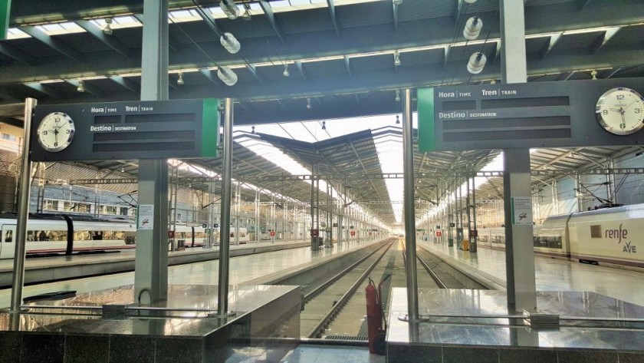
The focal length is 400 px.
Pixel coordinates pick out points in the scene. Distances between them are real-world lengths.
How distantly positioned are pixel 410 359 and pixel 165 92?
4.27 m

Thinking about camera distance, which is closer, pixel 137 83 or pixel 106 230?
pixel 137 83

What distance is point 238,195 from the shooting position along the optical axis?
35031 mm

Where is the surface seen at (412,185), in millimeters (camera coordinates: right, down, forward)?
(856, 36, 3830)

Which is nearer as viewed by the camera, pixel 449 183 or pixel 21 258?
pixel 21 258

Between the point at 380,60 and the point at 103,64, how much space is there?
288 inches

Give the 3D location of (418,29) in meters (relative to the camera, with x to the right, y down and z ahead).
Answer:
(2.20, -3.47, 9.22)

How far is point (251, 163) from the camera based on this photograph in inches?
1176

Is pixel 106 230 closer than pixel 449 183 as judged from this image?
Yes

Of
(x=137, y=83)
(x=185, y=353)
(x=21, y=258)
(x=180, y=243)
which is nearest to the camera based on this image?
(x=185, y=353)

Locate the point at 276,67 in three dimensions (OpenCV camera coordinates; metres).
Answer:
(-1.32, -3.30, 11.63)

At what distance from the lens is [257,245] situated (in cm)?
3922

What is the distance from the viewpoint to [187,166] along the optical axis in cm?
2869

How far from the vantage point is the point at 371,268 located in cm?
2638

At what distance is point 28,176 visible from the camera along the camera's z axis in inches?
179

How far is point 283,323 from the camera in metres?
5.12

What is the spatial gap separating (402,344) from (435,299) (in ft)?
6.69

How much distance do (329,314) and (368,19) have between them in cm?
764

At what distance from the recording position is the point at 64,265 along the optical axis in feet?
49.5

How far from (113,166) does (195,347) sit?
28269 mm

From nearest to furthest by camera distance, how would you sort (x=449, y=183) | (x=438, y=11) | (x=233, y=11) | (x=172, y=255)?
(x=233, y=11)
(x=438, y=11)
(x=172, y=255)
(x=449, y=183)

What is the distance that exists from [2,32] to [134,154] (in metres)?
1.69

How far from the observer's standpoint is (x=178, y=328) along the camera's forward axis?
3408mm
